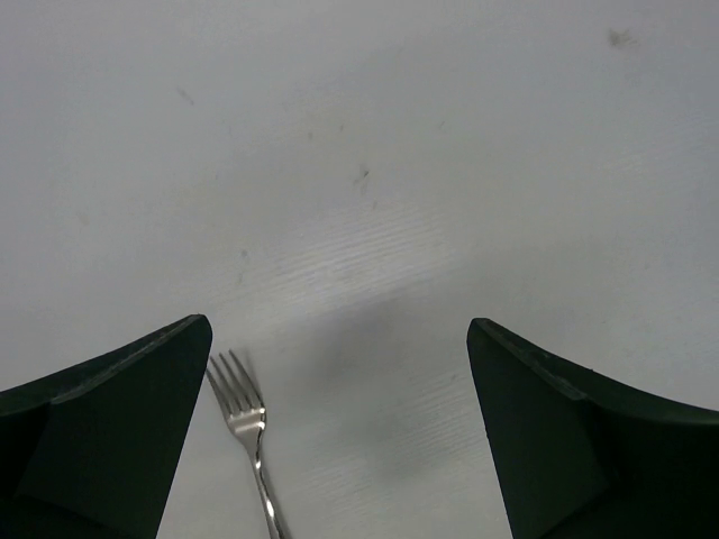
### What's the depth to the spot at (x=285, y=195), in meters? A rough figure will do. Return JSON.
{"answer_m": 0.29}

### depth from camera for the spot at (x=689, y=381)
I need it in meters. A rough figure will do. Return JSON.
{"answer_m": 0.27}

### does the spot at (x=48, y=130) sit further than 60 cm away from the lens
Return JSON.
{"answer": false}

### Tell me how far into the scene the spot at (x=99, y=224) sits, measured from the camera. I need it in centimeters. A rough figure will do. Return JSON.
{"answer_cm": 29}

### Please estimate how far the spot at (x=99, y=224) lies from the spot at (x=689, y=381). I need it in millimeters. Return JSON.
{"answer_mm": 392}

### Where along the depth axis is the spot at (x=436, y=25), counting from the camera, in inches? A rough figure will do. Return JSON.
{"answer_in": 11}

